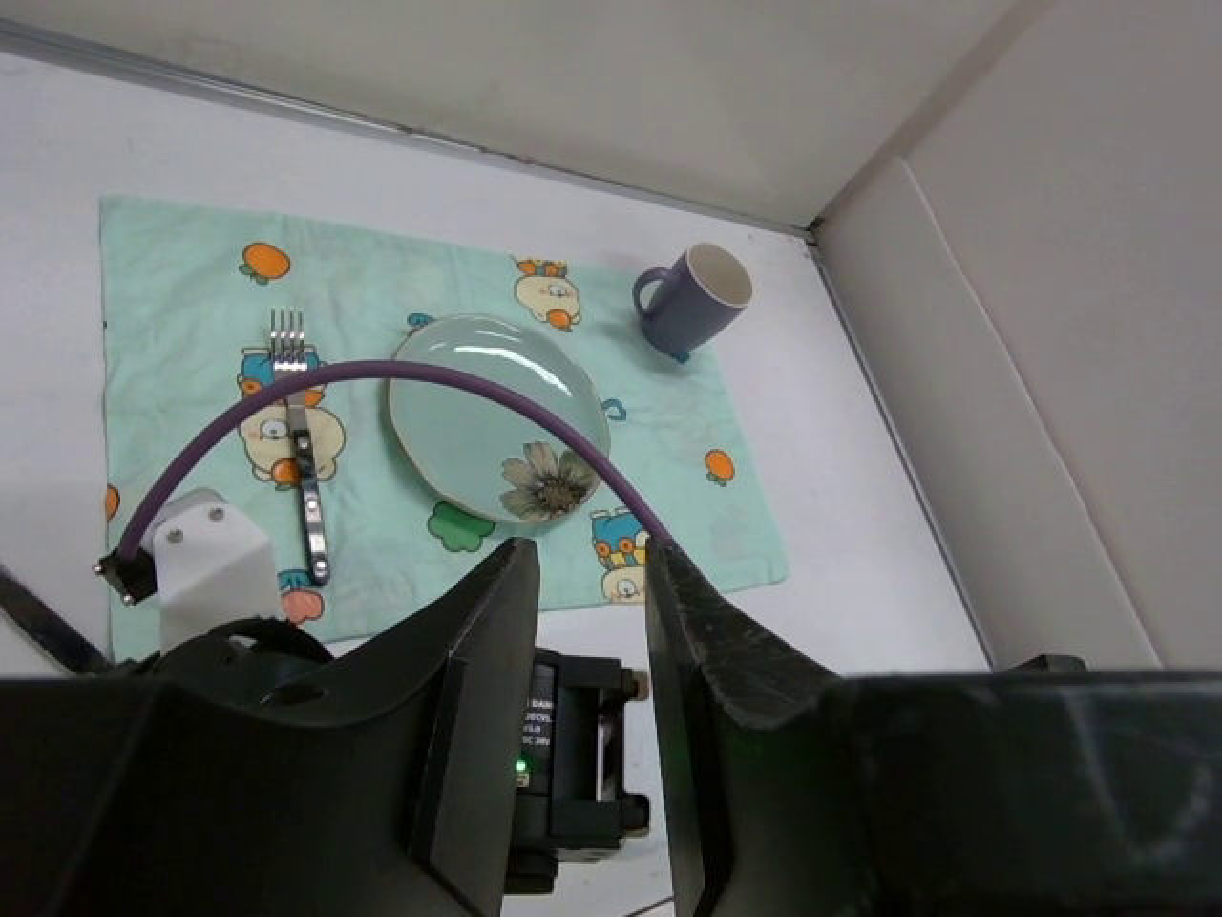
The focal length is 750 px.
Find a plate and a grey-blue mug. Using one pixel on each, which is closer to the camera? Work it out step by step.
Plate: pixel (493, 463), depth ≈ 61.1 cm
Grey-blue mug: pixel (701, 295), depth ≈ 70.6 cm
Comparison: 61.1 < 70.6
Answer: plate
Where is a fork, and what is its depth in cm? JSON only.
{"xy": [287, 319], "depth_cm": 57.3}
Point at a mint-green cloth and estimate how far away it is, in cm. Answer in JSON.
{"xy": [197, 276], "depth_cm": 55.2}
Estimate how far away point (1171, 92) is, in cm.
73.5
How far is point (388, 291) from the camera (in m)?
0.637
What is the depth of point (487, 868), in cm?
9.4
